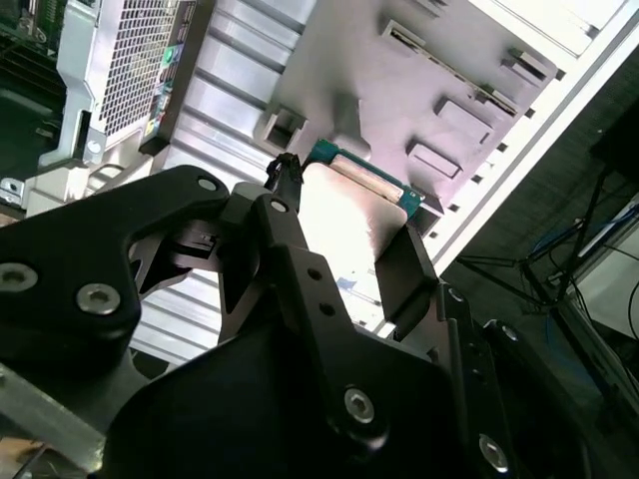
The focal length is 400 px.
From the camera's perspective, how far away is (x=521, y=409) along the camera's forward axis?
0.098 meters

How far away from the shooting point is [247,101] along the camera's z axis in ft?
1.294

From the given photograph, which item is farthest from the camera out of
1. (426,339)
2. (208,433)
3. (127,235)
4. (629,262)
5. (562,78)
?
(629,262)

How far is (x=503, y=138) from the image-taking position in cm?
39.7

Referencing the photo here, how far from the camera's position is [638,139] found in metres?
1.156

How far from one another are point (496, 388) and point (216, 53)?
0.378m

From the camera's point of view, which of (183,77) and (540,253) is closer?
(183,77)

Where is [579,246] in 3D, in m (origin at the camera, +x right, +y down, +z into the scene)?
(0.776, 0.032, 1.163)

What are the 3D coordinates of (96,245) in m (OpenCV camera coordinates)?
(-0.042, 0.002, 0.074)

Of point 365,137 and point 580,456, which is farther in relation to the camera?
point 365,137

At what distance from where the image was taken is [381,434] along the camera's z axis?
62mm

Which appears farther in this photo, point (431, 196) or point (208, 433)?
point (431, 196)

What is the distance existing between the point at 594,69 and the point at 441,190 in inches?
6.81

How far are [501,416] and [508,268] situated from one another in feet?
4.763

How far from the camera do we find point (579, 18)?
340 mm

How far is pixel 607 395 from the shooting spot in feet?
2.965

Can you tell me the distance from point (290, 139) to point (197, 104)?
10.2cm

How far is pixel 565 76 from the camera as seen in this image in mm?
366

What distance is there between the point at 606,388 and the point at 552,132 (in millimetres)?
820

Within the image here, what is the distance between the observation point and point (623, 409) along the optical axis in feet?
2.908

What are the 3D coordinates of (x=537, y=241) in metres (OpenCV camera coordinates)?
(0.783, 0.020, 1.401)

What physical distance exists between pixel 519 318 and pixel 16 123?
1689 mm

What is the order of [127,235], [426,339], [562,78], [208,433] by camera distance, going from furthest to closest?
[562,78] → [426,339] → [127,235] → [208,433]
